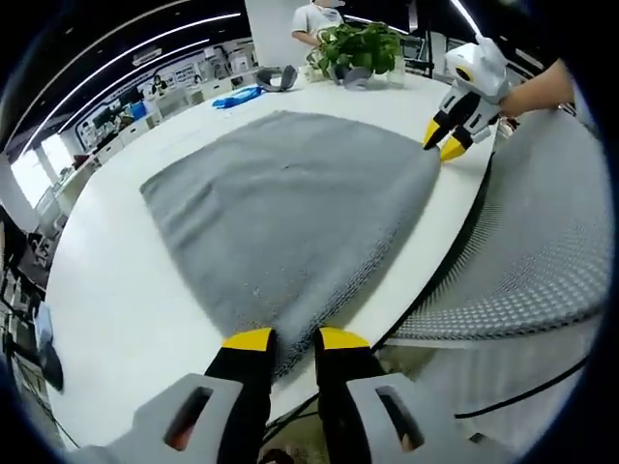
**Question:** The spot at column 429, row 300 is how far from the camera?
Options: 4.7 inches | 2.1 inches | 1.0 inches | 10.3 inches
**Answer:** 4.7 inches

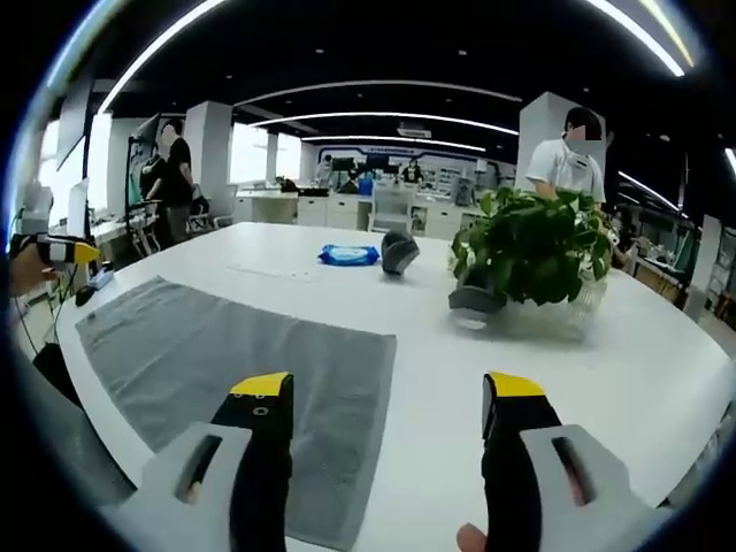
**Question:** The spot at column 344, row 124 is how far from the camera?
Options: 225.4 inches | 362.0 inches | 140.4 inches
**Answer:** 225.4 inches

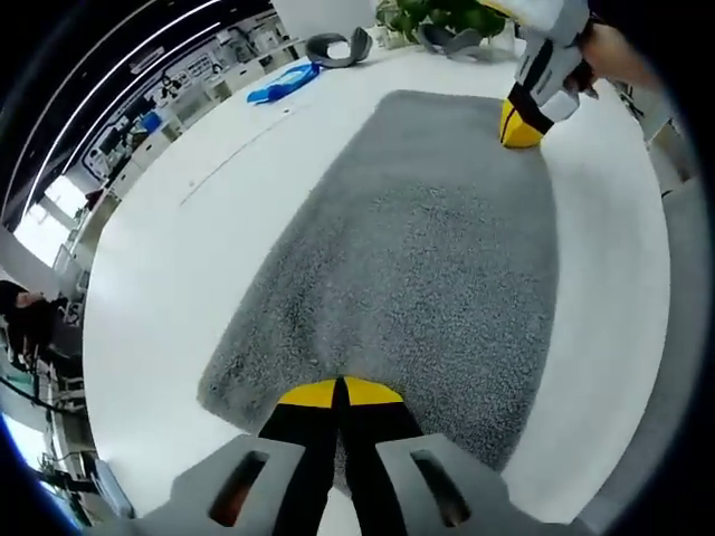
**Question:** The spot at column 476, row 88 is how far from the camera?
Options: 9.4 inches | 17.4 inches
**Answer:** 9.4 inches

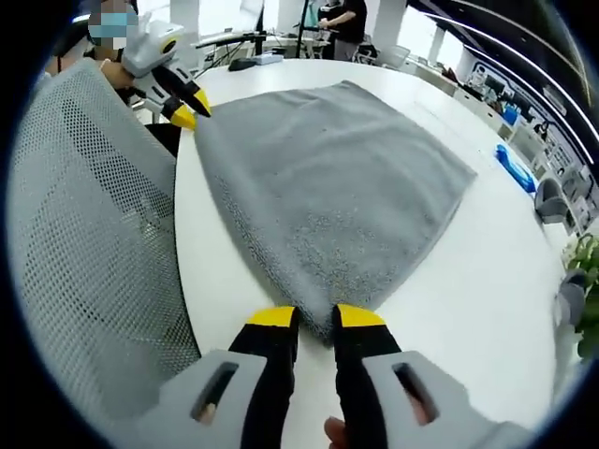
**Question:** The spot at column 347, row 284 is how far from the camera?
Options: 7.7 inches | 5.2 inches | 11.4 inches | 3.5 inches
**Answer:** 5.2 inches

